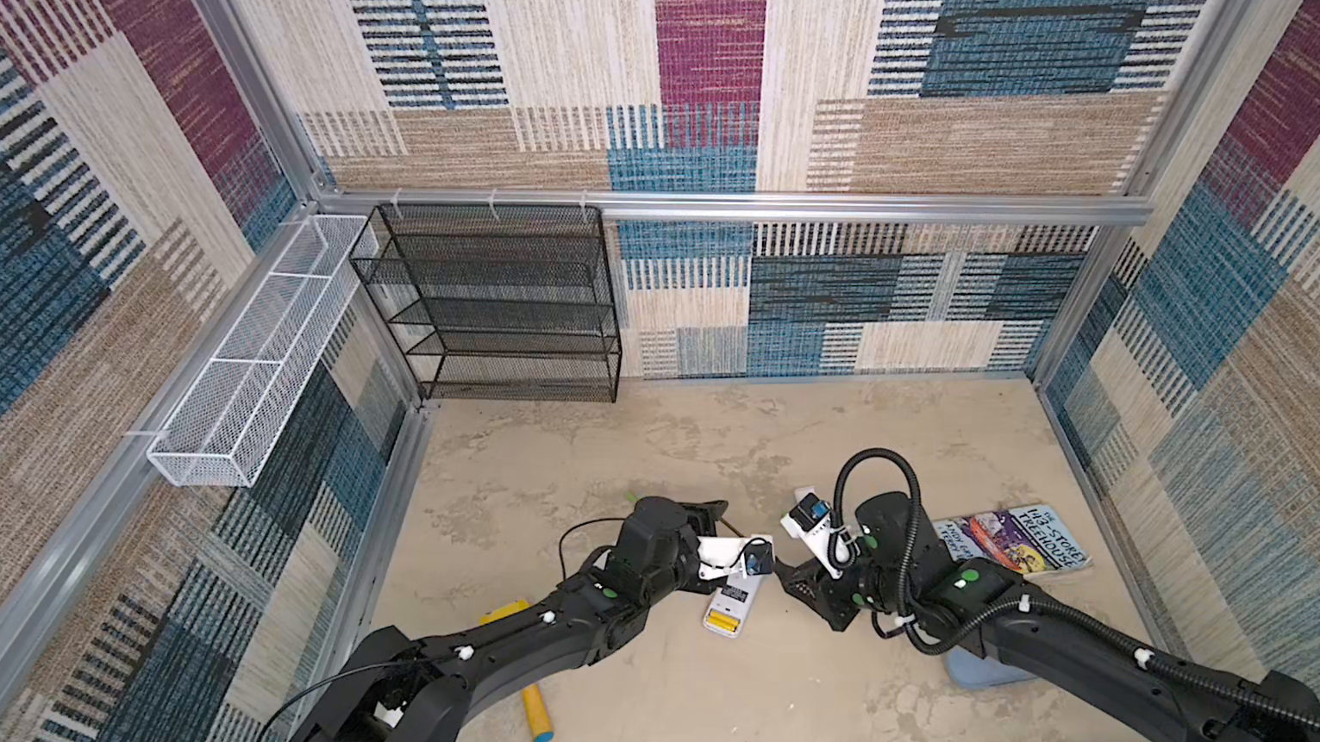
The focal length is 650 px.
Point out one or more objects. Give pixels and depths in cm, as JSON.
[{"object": "black wire shelf rack", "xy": [481, 302], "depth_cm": 113.0}]
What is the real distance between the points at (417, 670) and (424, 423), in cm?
82.1
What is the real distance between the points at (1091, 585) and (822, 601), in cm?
50.4
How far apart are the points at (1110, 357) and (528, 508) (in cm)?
98.2
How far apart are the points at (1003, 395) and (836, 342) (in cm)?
32.3
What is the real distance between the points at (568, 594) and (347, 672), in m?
0.209
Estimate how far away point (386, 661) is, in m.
0.462
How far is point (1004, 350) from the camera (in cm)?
124.3
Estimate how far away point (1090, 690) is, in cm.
51.6
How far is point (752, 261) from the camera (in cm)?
108.4
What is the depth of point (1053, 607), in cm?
55.6
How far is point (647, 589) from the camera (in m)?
0.673
